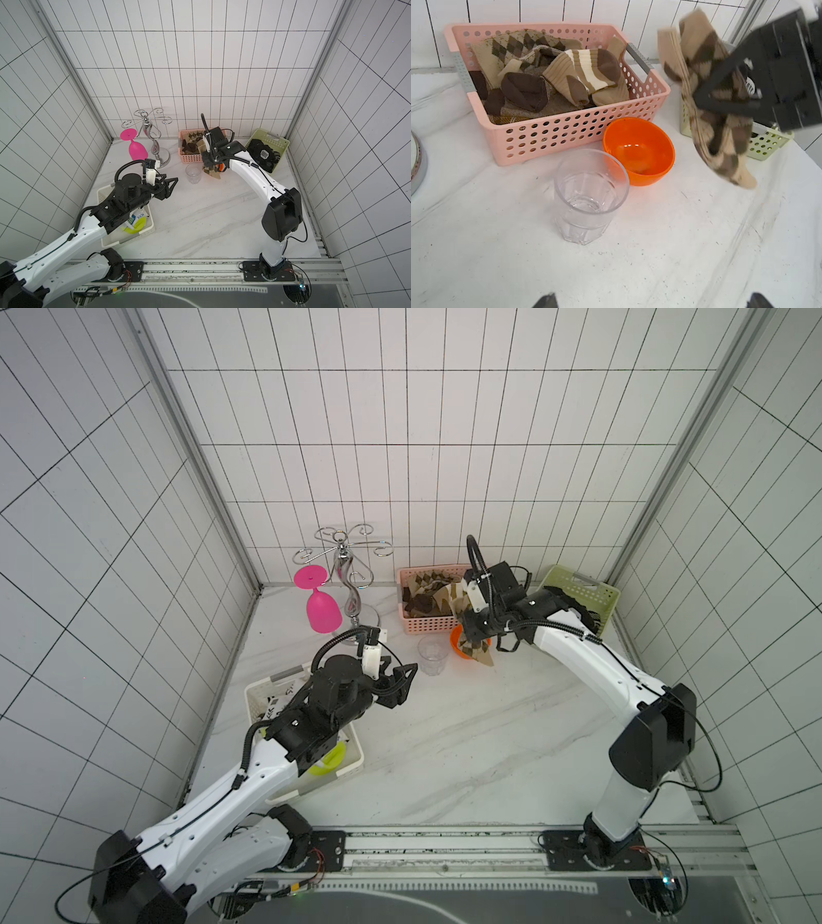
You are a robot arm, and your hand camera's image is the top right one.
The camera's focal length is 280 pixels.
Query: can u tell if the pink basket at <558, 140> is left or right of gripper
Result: left
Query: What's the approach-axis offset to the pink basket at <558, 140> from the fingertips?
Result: about 12.0 inches
